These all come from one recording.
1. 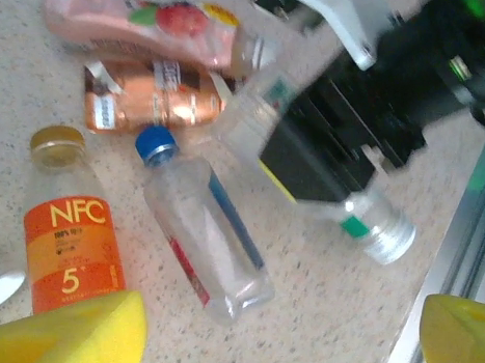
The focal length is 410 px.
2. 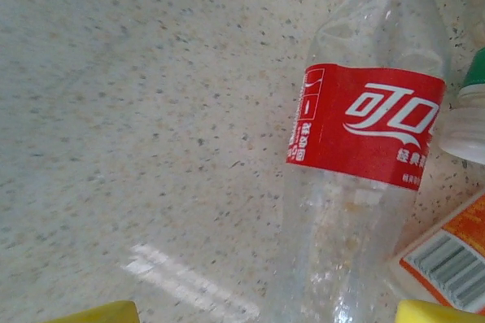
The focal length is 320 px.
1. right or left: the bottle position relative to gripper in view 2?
right
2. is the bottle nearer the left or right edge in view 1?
left
